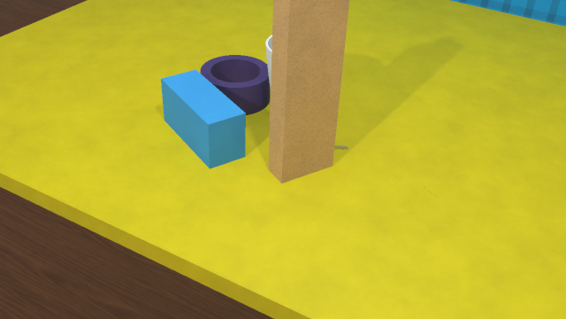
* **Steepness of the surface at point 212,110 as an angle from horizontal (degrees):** 0°
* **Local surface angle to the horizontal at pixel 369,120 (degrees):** 0°
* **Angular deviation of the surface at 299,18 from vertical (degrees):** 0°
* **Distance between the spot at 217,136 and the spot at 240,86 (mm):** 134 mm
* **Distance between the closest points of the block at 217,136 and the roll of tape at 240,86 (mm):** 15 mm
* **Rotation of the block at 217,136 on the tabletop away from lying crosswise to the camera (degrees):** 56°
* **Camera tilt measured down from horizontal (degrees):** 35°
